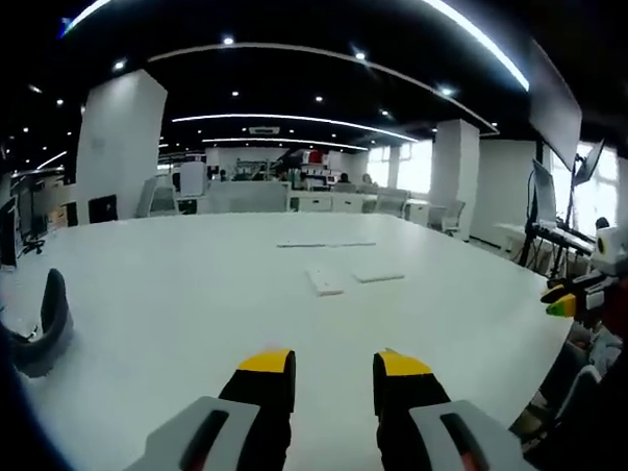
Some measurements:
<question>whats closer to the camera the counter at column 190, row 303 or the surface at column 453, row 172</question>
<answer>The counter at column 190, row 303</answer>
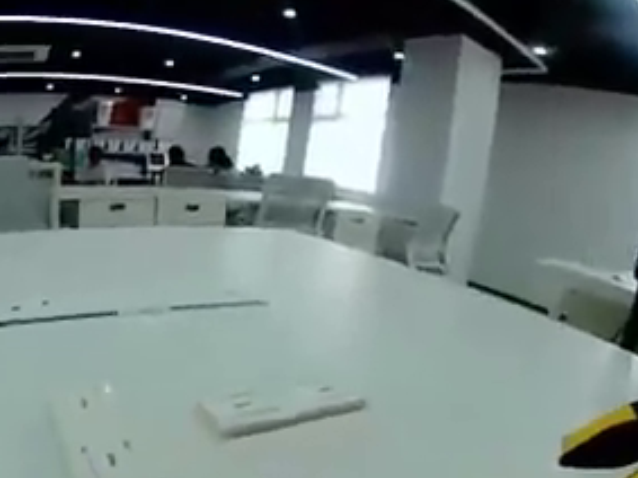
<question>whats closer to the camera the surface at column 328, row 181 or the surface at column 298, row 388</question>
<answer>The surface at column 298, row 388</answer>
